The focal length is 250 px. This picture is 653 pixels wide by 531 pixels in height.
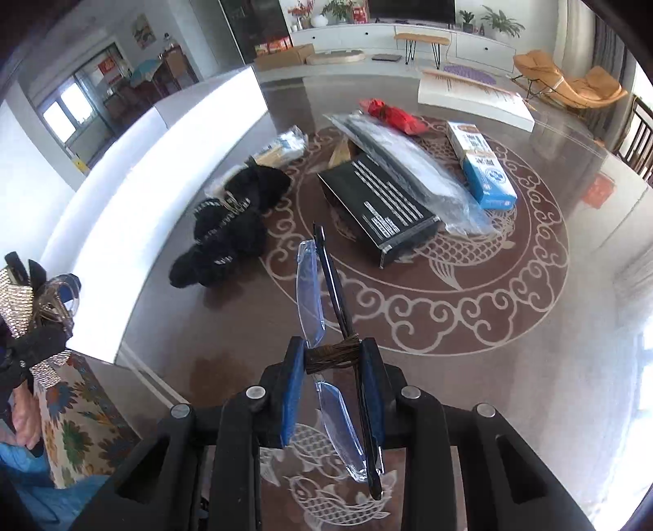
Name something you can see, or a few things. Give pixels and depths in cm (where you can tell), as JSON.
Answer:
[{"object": "table", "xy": [510, 347], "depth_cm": 15.4}, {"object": "glasses", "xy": [309, 300]}]

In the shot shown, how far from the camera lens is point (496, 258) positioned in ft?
0.62

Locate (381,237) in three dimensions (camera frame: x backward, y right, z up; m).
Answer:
(-0.175, 0.037, 0.031)

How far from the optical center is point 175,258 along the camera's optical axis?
25.7 centimetres

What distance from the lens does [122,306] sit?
231 millimetres

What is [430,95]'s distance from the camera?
301 millimetres

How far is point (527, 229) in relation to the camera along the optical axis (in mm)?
193

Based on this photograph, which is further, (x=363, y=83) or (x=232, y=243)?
(x=363, y=83)

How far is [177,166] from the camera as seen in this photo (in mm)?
265

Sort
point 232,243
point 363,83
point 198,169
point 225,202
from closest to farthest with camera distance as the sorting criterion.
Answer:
point 232,243
point 225,202
point 198,169
point 363,83

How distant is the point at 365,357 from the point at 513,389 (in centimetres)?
13.8

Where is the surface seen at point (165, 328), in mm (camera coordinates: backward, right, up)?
(-218, -173, -50)

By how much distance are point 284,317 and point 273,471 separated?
0.416ft

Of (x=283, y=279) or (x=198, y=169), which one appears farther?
(x=198, y=169)

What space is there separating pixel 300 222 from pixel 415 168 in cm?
12.0

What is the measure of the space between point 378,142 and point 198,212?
0.20 m

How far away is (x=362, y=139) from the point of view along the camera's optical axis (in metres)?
0.22

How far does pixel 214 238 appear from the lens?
0.668 feet
